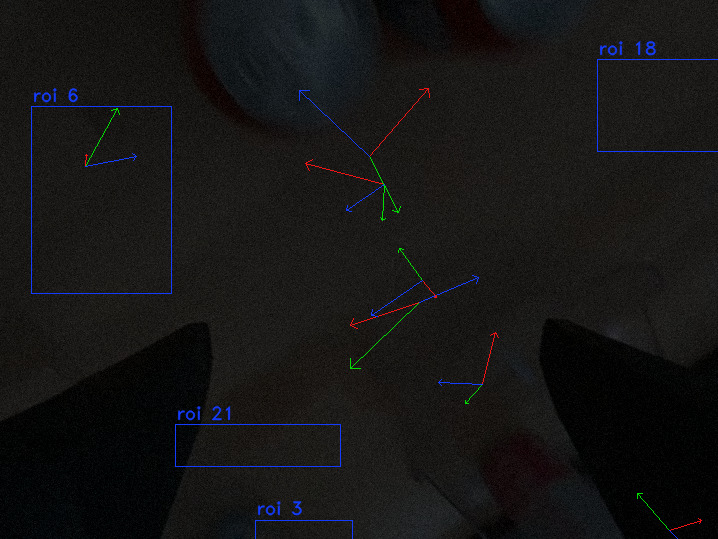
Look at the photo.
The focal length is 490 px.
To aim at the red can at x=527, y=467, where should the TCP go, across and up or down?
right by 14.7 cm and down by 22.4 cm
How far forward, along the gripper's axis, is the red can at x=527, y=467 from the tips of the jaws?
20.6 cm
